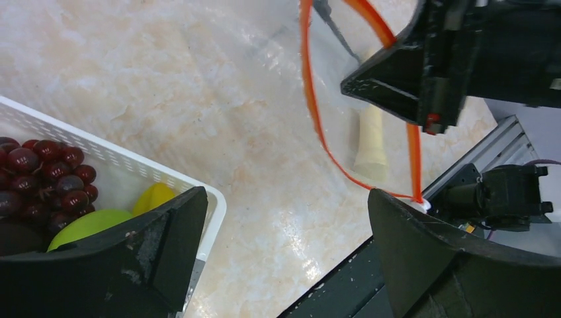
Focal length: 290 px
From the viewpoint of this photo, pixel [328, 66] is 467 mm away.
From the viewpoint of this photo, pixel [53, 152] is 264 mm away.
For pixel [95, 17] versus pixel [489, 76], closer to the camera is pixel [489, 76].
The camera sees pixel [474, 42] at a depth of 154 mm.
